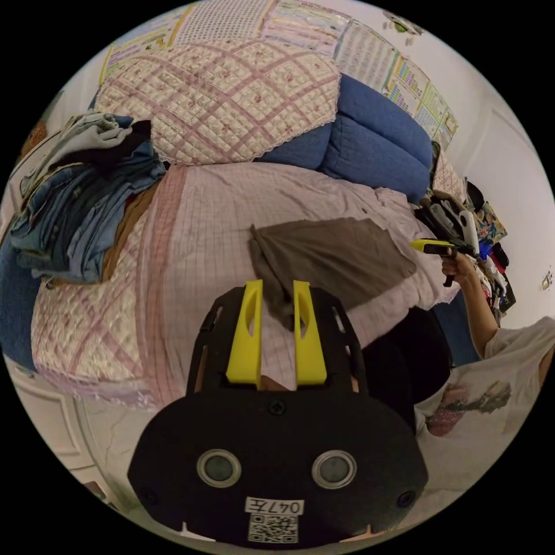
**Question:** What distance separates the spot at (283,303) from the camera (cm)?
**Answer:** 49.0 cm.

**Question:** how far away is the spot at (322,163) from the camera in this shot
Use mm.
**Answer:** 1131 mm.

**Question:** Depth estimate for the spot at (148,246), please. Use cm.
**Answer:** 47.0 cm.

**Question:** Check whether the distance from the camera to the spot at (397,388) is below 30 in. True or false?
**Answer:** True.

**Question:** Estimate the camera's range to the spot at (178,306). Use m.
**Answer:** 0.404 m.

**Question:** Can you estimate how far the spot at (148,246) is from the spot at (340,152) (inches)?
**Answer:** 56.3 in.

